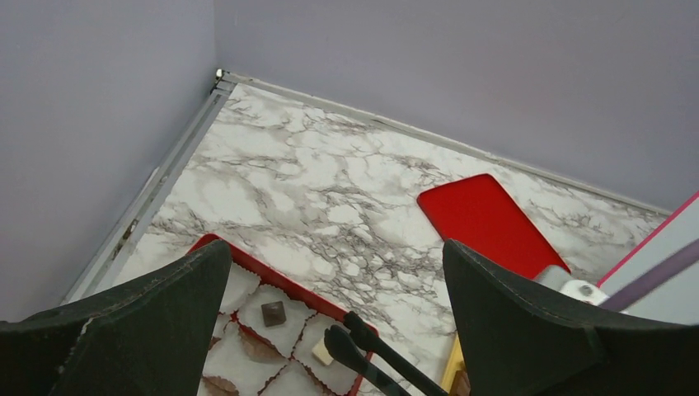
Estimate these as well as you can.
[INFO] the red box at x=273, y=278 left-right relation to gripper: Left.
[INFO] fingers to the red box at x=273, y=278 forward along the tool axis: 134mm.
